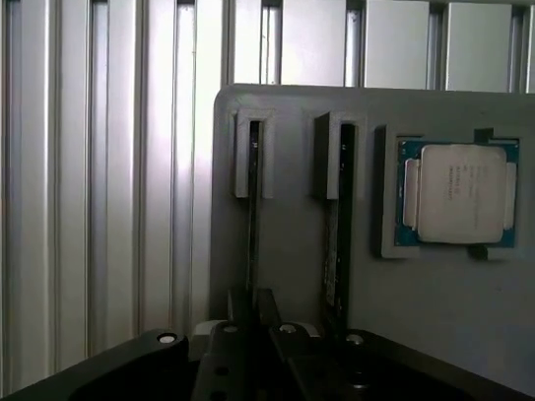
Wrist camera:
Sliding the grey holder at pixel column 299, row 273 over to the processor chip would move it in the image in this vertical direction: up.
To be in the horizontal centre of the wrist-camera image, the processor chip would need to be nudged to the left.
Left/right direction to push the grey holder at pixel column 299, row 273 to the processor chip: right.
